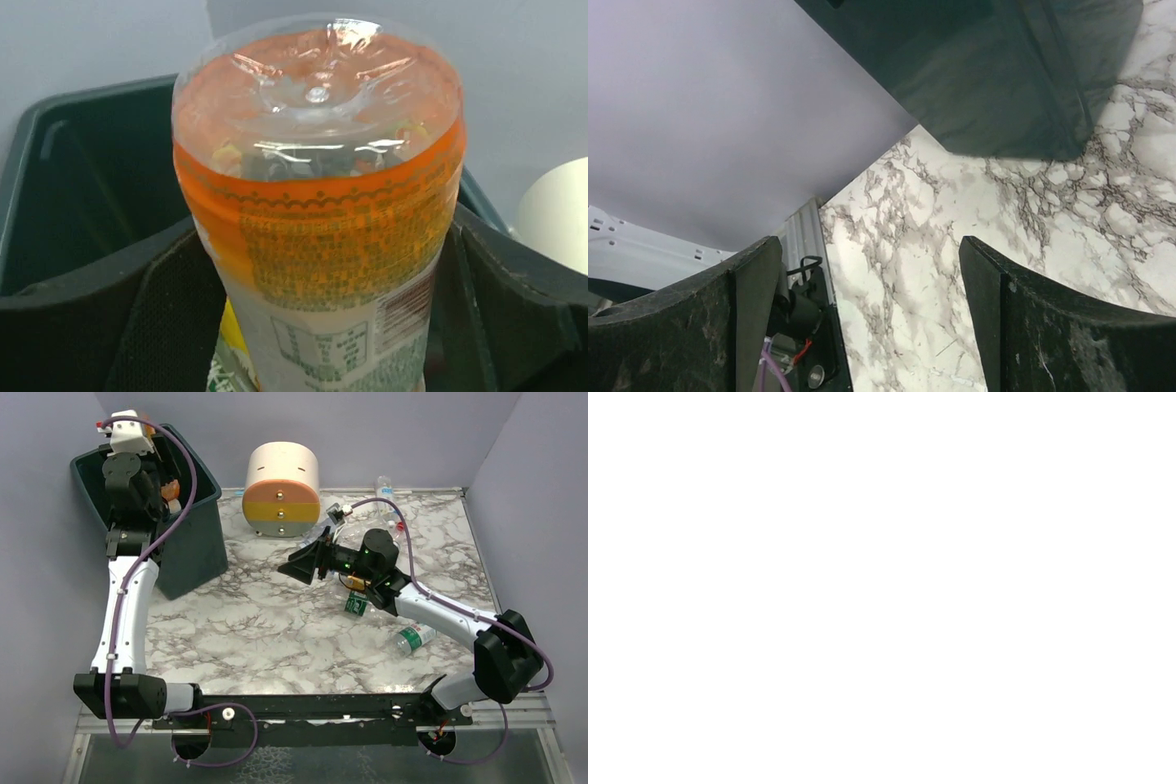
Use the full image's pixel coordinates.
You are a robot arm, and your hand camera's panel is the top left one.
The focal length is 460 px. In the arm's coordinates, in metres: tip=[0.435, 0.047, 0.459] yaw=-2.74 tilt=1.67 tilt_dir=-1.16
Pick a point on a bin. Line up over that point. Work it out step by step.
Bin: at (12, 193)
Going straight down, the gripper lands at: (331, 202)
Offset right in the picture ≈ -0.189 m
Offset up in the picture ≈ 0.078 m
Picture right, in the arm's axes = (cos(yaw), sin(yaw)) = (cos(-2.74), sin(-2.74)) = (-0.920, -0.391)
Picture up, in the arm's axes = (-sin(yaw), cos(yaw)) = (0.391, -0.920)
Move = offset right × picture right + offset up × picture up = -0.189 × (-0.920, -0.391) + 0.078 × (0.391, -0.920) = (0.204, 0.002) m
Goal = tip + move = (0.435, 0.047) + (0.204, 0.002) = (0.639, 0.049) m
Length of the move = √(0.204² + 0.002²) = 0.204 m
Lined up before moving (within 0.02 m)? 0.204 ≥ 0.02, so no
